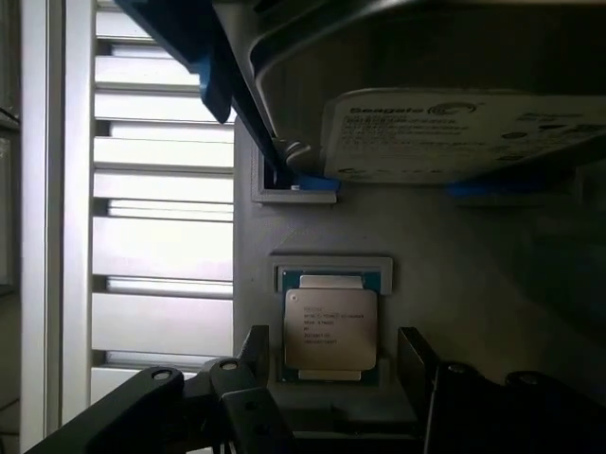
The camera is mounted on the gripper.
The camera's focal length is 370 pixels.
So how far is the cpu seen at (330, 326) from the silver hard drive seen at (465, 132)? Roughly 11.2 centimeters.
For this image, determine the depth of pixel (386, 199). Roughly 17.9 centimeters.
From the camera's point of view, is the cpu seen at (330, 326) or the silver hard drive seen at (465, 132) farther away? The cpu.
